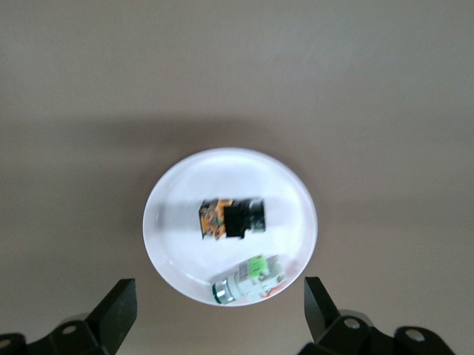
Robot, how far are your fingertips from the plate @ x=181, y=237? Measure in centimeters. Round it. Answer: 16
